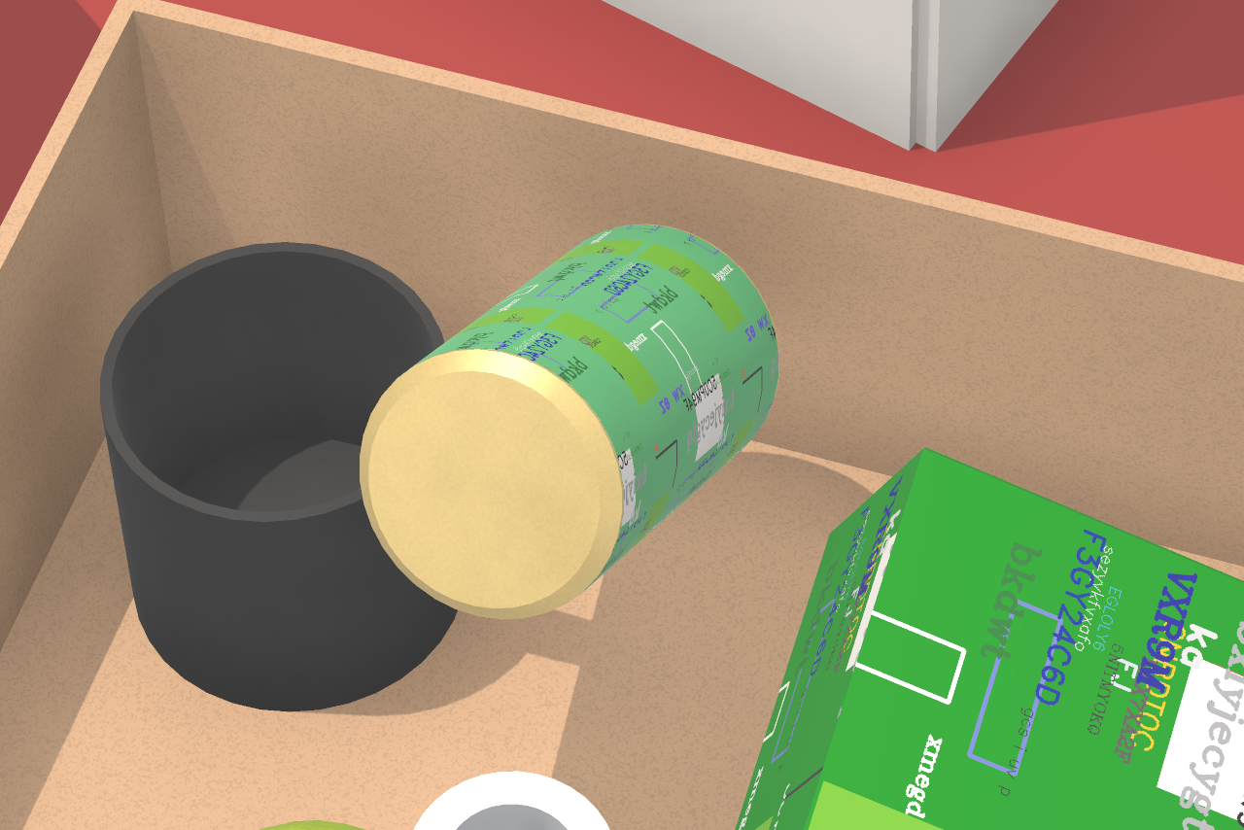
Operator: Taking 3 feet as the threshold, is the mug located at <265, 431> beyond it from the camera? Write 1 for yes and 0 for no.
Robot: 1
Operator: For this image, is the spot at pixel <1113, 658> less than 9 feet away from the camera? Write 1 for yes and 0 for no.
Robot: 1
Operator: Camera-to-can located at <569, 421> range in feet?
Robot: 4.2 feet.
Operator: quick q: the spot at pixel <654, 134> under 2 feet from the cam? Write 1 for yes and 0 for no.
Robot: 0
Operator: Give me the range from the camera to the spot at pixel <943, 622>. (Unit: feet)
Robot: 4.2 feet.
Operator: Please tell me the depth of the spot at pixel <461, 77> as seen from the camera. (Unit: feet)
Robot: 4.6 feet.
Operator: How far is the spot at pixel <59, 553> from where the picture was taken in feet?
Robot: 4.8 feet.
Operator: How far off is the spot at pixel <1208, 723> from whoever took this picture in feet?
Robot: 4.2 feet.
